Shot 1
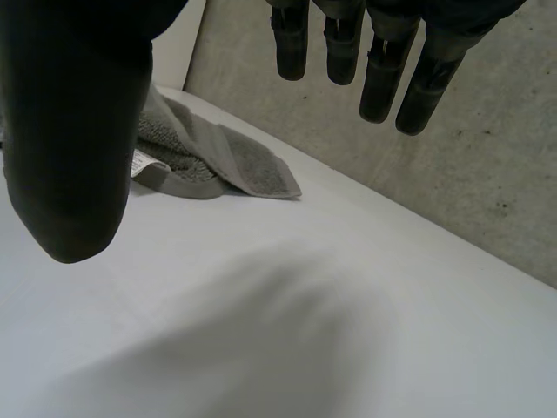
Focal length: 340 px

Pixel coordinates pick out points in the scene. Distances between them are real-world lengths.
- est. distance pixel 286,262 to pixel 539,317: 33 cm
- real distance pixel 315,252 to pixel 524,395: 23 cm
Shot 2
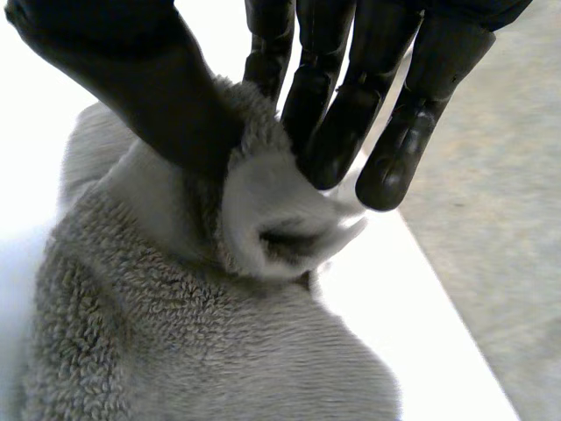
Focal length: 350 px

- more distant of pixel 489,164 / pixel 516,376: Pixel 489,164
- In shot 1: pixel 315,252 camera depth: 38 cm
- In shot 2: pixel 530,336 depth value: 50 cm
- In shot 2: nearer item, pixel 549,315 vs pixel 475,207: Pixel 549,315
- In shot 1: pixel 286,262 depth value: 35 cm
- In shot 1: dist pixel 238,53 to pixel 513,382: 79 cm
